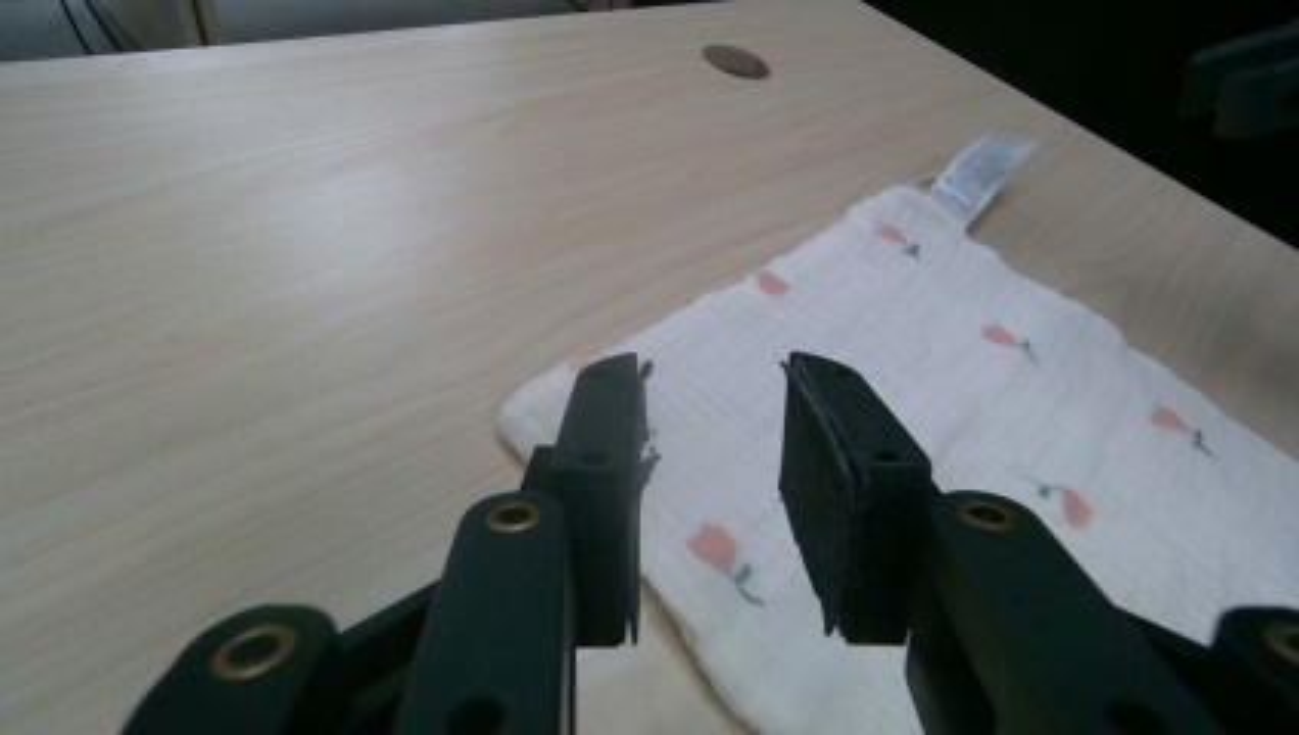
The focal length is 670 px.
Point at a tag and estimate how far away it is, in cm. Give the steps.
Location: (963, 191)
Edges: (962, 154), (1000, 186)
Size in the image = √((1000 - 962)² + (186 - 154)²) = 50 px
True size ≈ 3.1 cm
Depth = focal length · true size / size in the image = 670 · 3.1 / 50 = 41.5 cm
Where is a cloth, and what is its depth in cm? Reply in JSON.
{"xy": [1052, 421], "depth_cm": 28.0}
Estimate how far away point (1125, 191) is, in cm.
46.0
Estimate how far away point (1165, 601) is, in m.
0.230
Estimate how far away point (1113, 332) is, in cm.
33.7
